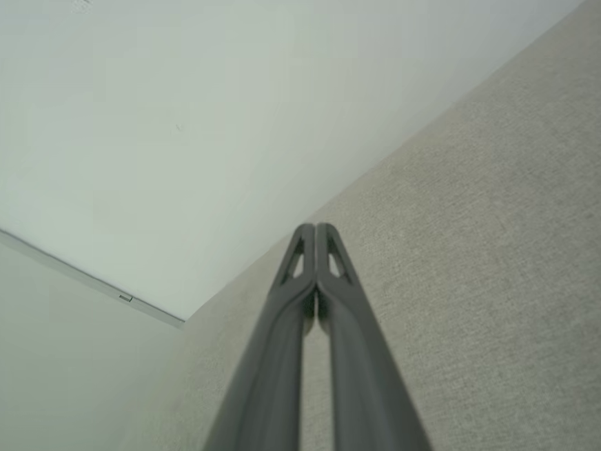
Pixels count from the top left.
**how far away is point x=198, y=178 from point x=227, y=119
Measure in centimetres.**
Around 16.7 centimetres.

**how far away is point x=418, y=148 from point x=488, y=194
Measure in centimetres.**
Around 15.9 centimetres.

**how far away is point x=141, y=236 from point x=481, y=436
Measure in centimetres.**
Around 90.5 centimetres.

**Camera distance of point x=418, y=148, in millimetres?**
Around 405 millimetres.

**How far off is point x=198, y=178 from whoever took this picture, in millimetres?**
Around 761 millimetres.

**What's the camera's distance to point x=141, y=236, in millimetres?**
Around 914 millimetres.

